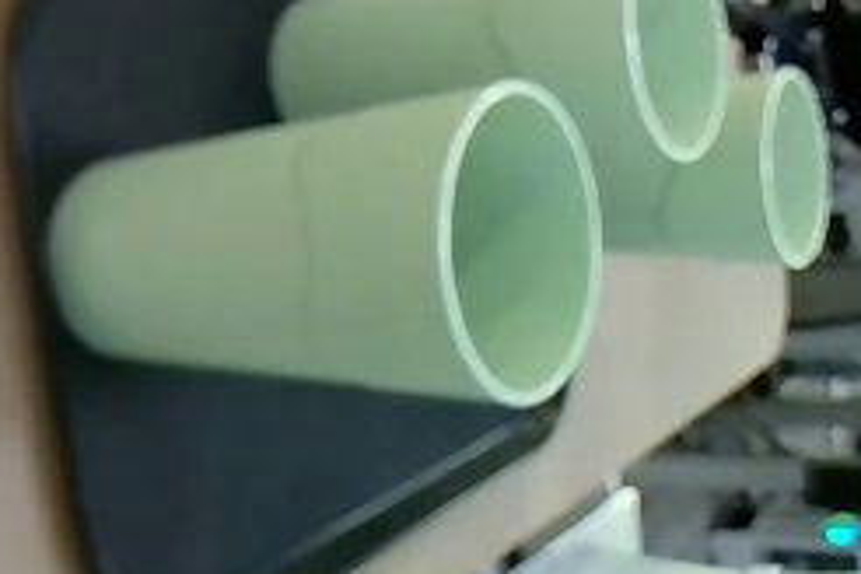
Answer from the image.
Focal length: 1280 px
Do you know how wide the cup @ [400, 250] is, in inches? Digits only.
2.8
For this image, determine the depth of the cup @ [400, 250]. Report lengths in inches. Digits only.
12.1
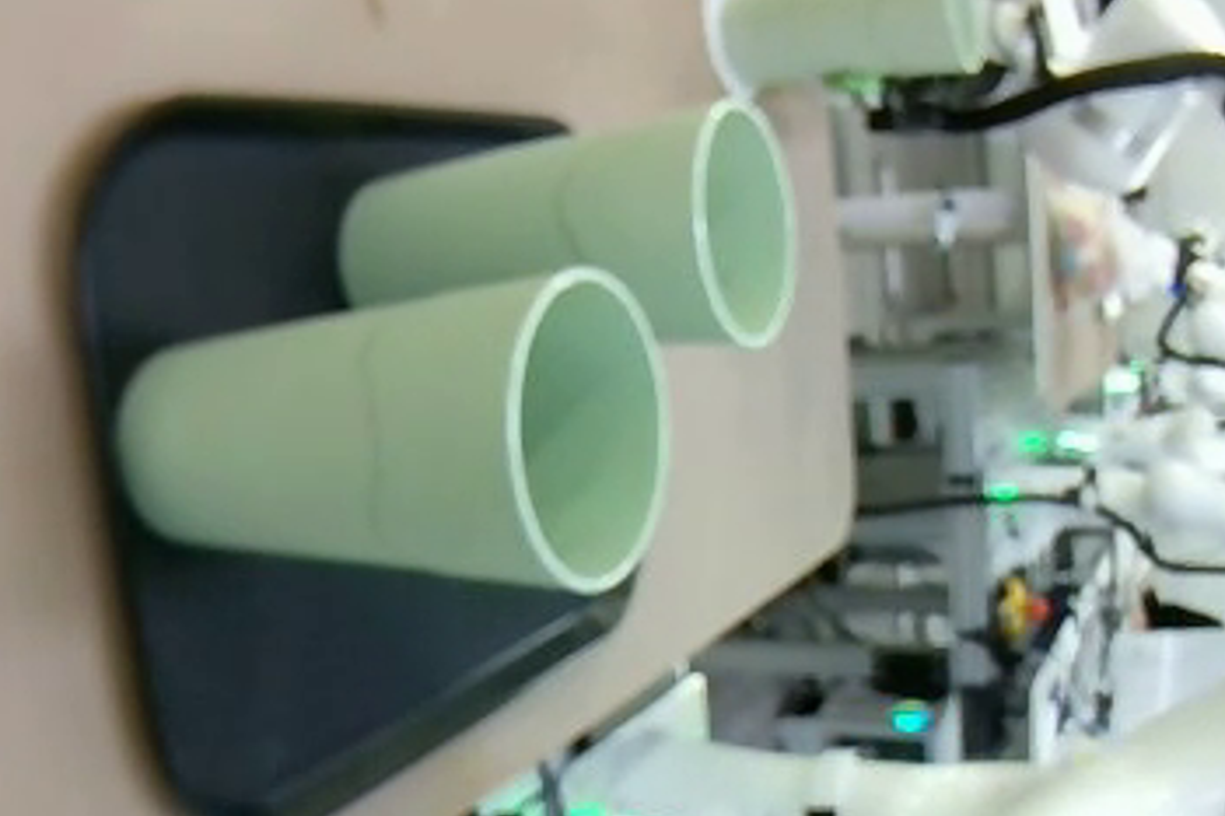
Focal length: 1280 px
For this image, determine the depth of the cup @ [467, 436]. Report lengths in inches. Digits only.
12.1
